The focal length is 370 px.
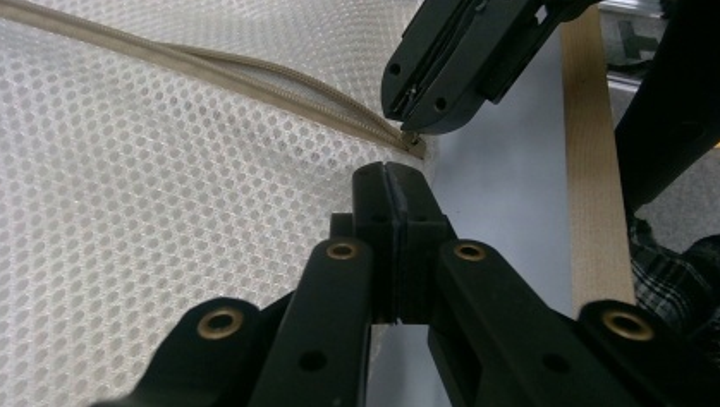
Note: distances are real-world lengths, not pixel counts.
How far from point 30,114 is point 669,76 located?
32.4 centimetres

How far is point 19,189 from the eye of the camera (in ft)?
0.341

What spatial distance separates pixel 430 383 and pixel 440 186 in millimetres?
63

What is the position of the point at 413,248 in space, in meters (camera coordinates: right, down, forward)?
(0.009, 0.008, 0.066)

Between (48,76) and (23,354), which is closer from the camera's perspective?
(23,354)

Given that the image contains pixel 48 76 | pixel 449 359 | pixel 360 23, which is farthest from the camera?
pixel 360 23

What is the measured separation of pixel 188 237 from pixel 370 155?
5.8cm

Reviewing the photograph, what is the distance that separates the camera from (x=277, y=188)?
4.38 inches

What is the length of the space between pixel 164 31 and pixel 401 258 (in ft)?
0.439

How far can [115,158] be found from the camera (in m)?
0.111

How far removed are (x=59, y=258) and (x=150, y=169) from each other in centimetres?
3.3

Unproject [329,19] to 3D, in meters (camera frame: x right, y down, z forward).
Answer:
(-0.013, -0.076, 0.153)

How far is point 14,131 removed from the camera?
10.8 centimetres

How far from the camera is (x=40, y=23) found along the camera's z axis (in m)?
0.127

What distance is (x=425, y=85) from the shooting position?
101 millimetres

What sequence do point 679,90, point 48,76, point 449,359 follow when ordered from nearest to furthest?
point 449,359 → point 48,76 → point 679,90

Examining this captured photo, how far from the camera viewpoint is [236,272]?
0.101 metres

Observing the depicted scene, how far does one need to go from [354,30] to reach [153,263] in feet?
0.373

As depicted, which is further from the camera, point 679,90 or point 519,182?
point 679,90

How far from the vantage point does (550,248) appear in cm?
12.0

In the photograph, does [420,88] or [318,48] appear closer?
[420,88]

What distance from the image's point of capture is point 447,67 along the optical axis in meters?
0.091

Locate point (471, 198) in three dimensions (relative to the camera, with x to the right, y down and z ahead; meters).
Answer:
(0.038, -0.002, 0.127)
